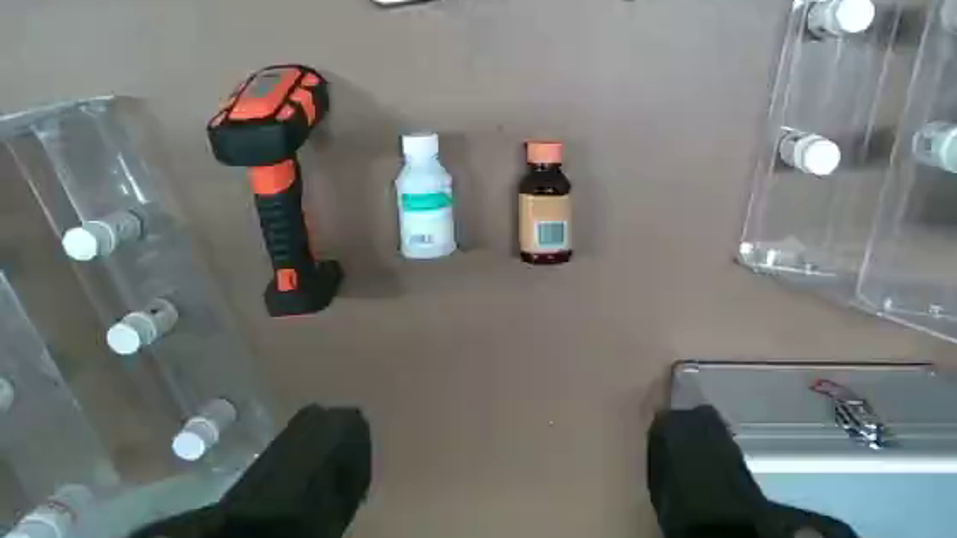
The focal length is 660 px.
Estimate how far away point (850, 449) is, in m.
0.465
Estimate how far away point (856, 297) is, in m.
0.581
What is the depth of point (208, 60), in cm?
54.4
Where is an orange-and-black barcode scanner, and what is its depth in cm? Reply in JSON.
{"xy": [261, 125], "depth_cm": 46.4}
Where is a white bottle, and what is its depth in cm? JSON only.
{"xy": [423, 182], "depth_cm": 52.8}
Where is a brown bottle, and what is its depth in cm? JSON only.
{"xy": [545, 189], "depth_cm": 53.1}
